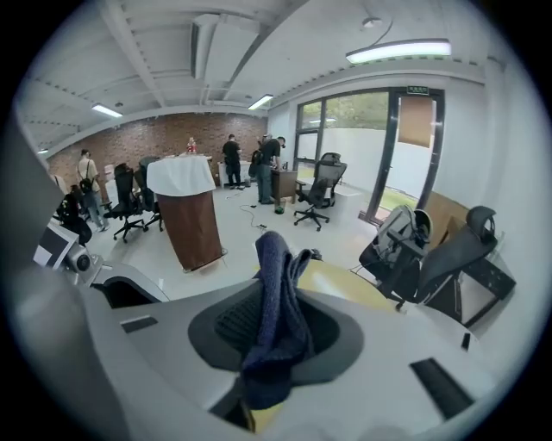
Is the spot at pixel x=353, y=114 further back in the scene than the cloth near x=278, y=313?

yes

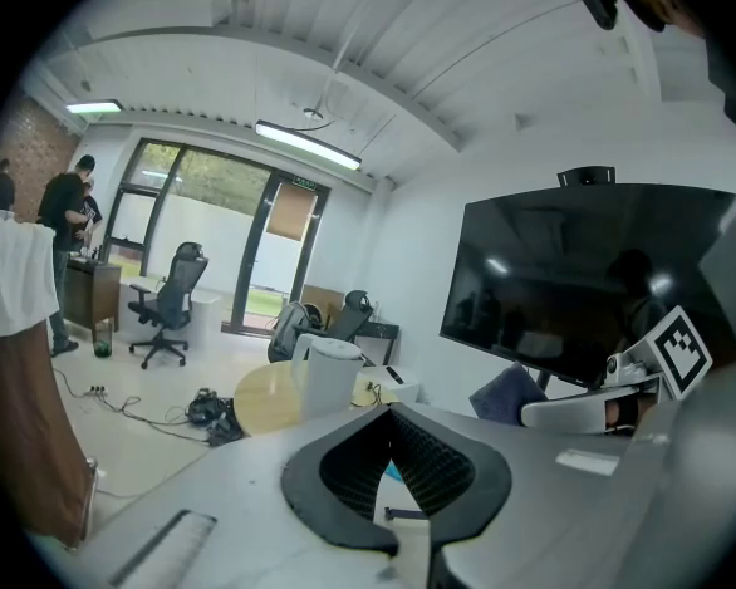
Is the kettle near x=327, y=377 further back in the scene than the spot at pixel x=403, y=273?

no

